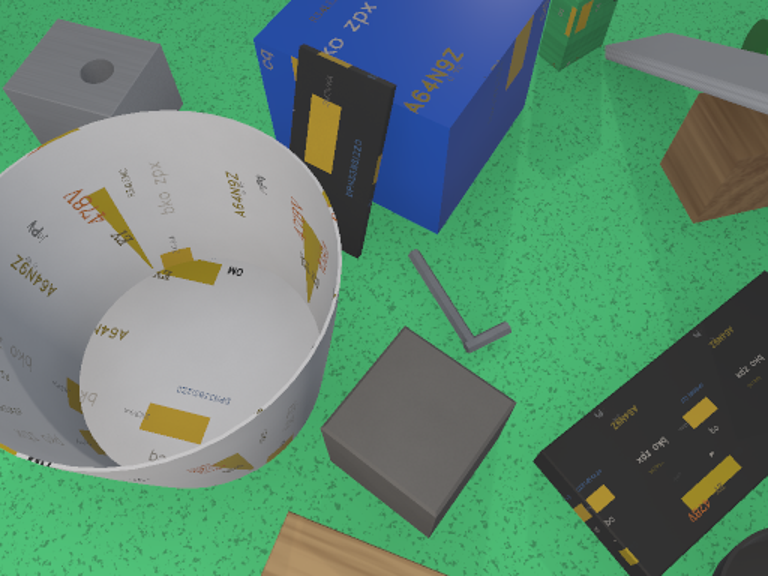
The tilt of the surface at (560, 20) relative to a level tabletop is 90°.
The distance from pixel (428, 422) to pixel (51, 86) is 26 cm.
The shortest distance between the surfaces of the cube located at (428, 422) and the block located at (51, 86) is 19 cm.
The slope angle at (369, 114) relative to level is 69°.
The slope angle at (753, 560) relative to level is 0°.
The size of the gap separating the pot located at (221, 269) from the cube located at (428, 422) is 1 cm.
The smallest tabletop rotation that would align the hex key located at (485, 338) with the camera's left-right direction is 62°.
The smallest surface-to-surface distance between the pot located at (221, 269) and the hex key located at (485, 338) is 6 cm.
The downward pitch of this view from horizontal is 62°.
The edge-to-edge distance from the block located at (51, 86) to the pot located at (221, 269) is 6 cm.
